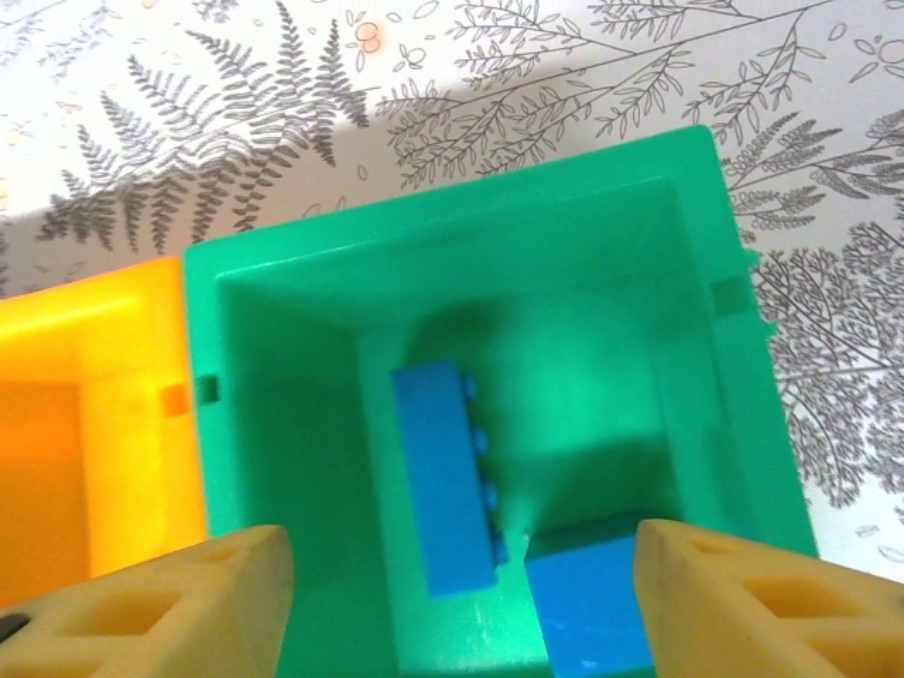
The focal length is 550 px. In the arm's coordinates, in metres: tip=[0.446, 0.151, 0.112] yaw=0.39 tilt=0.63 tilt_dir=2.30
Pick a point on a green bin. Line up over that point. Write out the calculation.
Green bin: at (466, 212)
Spot straight below the gripper: (524, 488)
Error right in the image ~ -0.001 m
Error up in the image ~ 0.065 m
Image right, in the arm's axes = (cos(yaw), sin(yaw)) = (cos(0.39), sin(0.39)) = (0.925, 0.380)
Image up, in the arm's axes = (-sin(yaw), cos(yaw)) = (-0.380, 0.925)
Move = error right * image right + error up * image up = -0.001 * (0.925, 0.380) + 0.065 * (-0.380, 0.925) = (-0.026, 0.060) m
Goal = tip + move = (0.446, 0.151) + (-0.026, 0.060) = (0.420, 0.211) m
Distance to move = sqrt((-0.026)**2 + 0.060**2) = 0.065 m
Lined up before the move (within 0.02 m)? 0.065 >= 0.02, so no
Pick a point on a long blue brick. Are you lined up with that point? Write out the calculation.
Long blue brick: at (447, 480)
Spot straight below the gripper: (524, 488)
Error right in the image ~ -0.020 m
Error up in the image ~ 0.005 m
Image right, in the arm's axes = (cos(yaw), sin(yaw)) = (cos(0.39), sin(0.39)) = (0.925, 0.380)
Image up, in the arm's axes = (-sin(yaw), cos(yaw)) = (-0.380, 0.925)
Move = error right * image right + error up * image up = -0.020 * (0.925, 0.380) + 0.005 * (-0.380, 0.925) = (-0.020, -0.003) m
Goal = tip + move = (0.446, 0.151) + (-0.020, -0.003) = (0.426, 0.148) m
Distance to move = sqrt((-0.020)**2 + (-0.003)**2) = 0.02022 m
Lined up (within 0.02 m)? 0.02022 >= 0.02, so no
